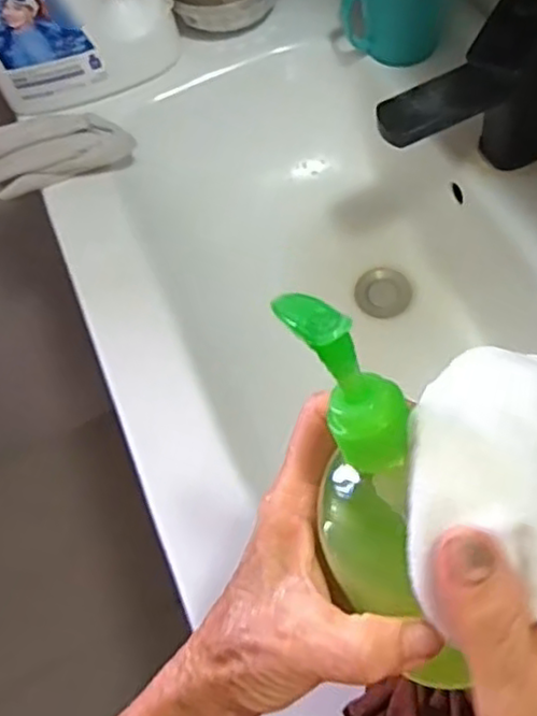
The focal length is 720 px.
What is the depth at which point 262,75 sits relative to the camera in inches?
29.15

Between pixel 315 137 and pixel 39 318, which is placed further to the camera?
pixel 39 318

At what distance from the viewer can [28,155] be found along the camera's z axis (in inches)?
27.19

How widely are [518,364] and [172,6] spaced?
62.1cm

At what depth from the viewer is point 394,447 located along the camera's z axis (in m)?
0.236

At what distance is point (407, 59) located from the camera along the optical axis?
0.712 meters

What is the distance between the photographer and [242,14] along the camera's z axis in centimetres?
71.8

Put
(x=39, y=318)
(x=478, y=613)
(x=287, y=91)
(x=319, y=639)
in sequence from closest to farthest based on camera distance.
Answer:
(x=478, y=613) → (x=319, y=639) → (x=287, y=91) → (x=39, y=318)

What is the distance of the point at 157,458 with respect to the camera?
0.563 m

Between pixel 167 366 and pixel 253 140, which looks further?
pixel 253 140

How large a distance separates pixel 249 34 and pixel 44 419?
2.941 ft

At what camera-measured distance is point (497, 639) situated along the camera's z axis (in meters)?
0.210

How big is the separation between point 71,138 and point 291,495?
0.508 m

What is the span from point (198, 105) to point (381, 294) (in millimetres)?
274

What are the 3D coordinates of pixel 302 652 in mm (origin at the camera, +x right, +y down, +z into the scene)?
(13, 96, 256)

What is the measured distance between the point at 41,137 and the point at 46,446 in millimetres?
897

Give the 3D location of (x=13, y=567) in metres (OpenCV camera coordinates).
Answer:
(-0.498, 0.406, 1.577)

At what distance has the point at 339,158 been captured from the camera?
30.09 inches

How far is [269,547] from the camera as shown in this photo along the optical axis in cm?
28.6

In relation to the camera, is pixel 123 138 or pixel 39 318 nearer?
pixel 123 138

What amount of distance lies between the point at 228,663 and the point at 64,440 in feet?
4.058

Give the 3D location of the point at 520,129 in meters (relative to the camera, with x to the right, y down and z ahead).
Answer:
(0.215, -0.195, 0.581)

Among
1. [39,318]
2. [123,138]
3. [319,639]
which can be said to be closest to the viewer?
[319,639]
